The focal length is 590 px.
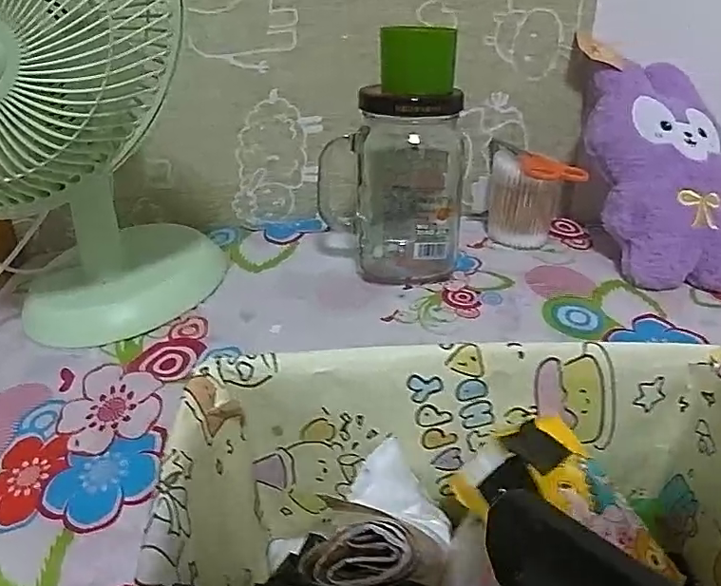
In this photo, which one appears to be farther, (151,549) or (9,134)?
(9,134)

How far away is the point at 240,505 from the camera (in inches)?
7.18

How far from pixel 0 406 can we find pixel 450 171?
0.340m

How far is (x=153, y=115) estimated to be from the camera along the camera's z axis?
31.6 centimetres

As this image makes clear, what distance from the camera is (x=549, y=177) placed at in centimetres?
43.3

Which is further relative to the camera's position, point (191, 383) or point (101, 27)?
point (101, 27)

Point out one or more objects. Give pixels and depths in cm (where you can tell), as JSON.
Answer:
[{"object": "glass mug jar", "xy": [411, 194]}, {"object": "yellow printed storage box", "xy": [312, 407], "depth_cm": 18.8}]

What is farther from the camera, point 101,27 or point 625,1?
point 625,1

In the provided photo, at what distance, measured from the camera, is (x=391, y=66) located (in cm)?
37.2

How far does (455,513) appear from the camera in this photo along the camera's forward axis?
183 mm

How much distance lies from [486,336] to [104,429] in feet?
0.793

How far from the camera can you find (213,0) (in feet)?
1.475

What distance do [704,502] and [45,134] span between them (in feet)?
1.179

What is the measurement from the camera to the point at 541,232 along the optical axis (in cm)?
49.0

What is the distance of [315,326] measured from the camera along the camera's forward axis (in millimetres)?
388

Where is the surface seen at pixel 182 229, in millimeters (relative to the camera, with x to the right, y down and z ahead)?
(-153, -60, 494)

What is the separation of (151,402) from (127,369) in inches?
1.70

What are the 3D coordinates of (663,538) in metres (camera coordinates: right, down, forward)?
(0.125, 0.096, 0.201)
